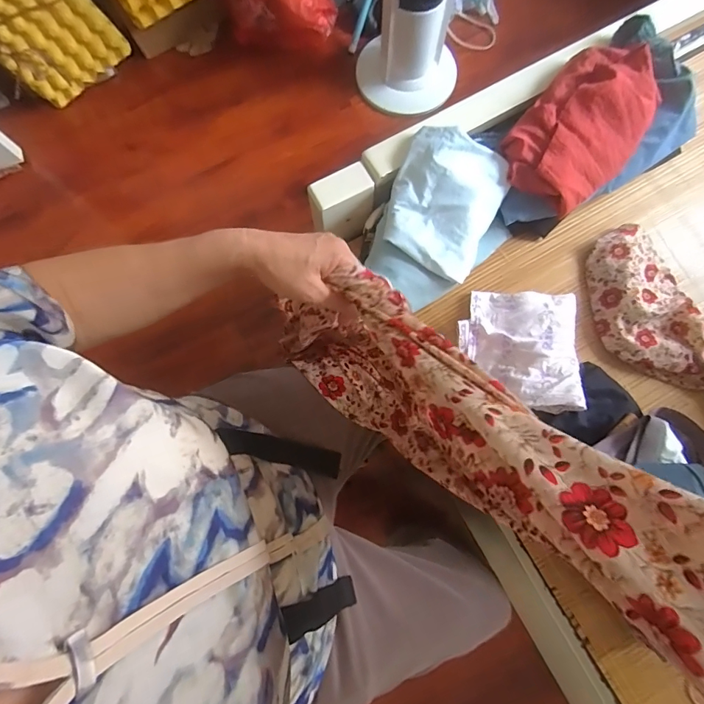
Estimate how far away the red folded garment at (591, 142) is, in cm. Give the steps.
Edge pixels: (647, 44), (521, 192)
Actual span ≈ 29.4 cm
Span in the image = √((647 − 521)² + (192 − 44)²) = 194 px
Focal length ≈ 410 px
Depth = focal length × actual span / span in the image = 410 × 29.4 / 194 = 62.1 cm
